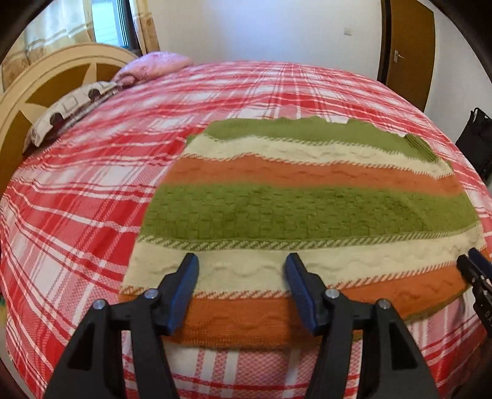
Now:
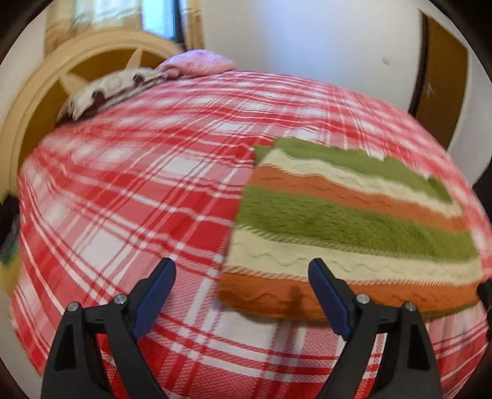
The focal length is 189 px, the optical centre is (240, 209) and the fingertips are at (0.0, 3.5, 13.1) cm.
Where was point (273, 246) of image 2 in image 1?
[181, 257]
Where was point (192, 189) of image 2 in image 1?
[120, 199]
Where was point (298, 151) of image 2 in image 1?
[228, 131]
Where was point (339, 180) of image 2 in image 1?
[280, 154]
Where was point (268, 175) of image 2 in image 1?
[184, 168]
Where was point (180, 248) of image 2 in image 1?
[102, 266]
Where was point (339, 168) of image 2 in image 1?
[280, 141]
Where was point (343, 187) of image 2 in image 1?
[285, 162]
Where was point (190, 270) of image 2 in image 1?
[108, 289]
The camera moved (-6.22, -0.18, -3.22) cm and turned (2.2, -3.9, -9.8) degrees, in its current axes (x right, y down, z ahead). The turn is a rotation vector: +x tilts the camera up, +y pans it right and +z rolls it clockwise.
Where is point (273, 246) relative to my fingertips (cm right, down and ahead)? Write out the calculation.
Match in image 1: (181, 257)
Lens distortion: small
Corrected for the turn = (181, 257) rotated by (-2.2, 3.9, 9.8) degrees = (187, 254)
Shift in x = 187 − 273 = -86 px
Pixels from centre = 187 − 240 = -53 px
Depth = (focal length × move right − pixels from centre × move ahead) ÷ shift = (189 × (-6.22) − (-53) × (-3.22)) ÷ (-86) = (-1175.58 − 170.66) ÷ (-86) = -1346.24 ÷ (-86) = 15.7 cm
Right of the camera = (x − centre x) × depth ÷ focal length = (273 − 240) × 15.7 ÷ 189 = 2.7 cm
Down from the camera = (y − centre y) × depth ÷ focal length = (246 − 209) × 15.7 ÷ 189 = 3.1 cm
Offset = (right, down, depth) − fingertips = (2.7, 3.1, 15.7) − (0.0, 3.5, 13.1) = (2.7, -0.4, 2.6) cm
Between the fingers? no
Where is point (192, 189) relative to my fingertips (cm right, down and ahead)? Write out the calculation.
Match in image 1: (120, 199)
Lens distortion: too large to triangulate
Depth by eye ≈ 22.5 cm
Right of the camera ≈ -5.9 cm
Down from the camera ≈ -2.5 cm
Offset = (right, down, depth) − fingertips = (-5.9, -2.5, 22.5) − (0.0, 3.5, 13.1) = (-5.9, -6.0, 9.4) cm
Between the fingers? no
